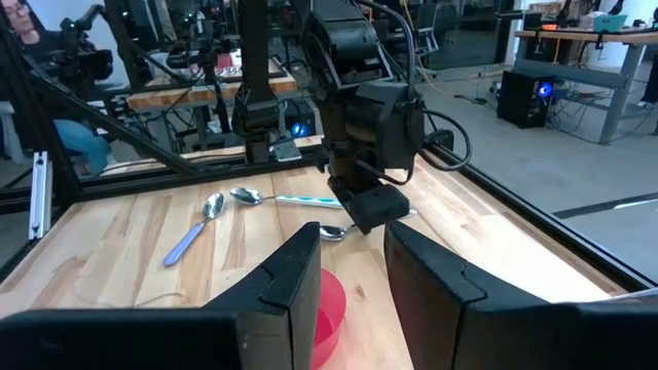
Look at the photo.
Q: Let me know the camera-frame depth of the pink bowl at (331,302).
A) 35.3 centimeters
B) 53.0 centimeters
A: A)
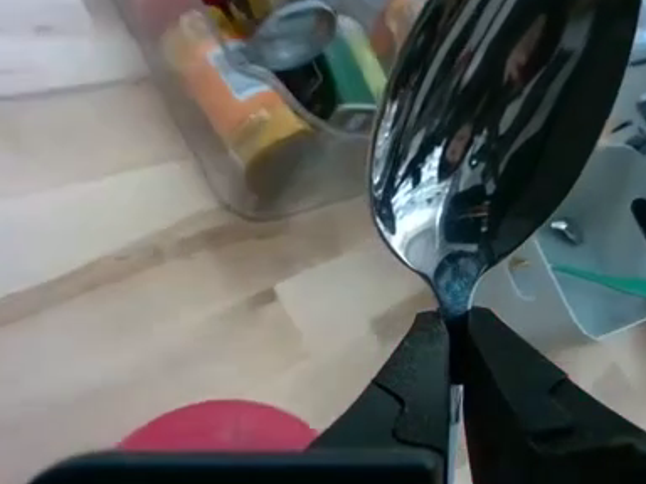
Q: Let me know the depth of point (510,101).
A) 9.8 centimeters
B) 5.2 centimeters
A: A)
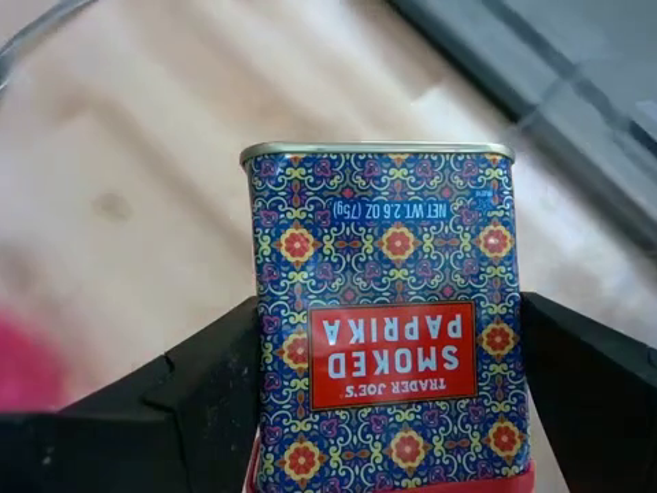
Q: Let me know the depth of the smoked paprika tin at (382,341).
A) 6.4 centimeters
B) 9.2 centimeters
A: B)
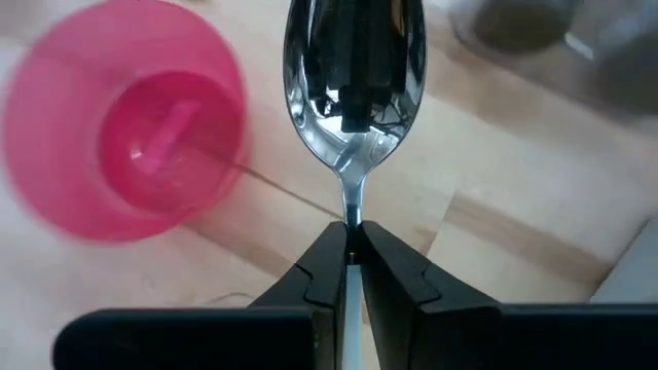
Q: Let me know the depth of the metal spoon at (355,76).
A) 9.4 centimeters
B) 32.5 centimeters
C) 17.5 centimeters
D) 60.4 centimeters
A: A)
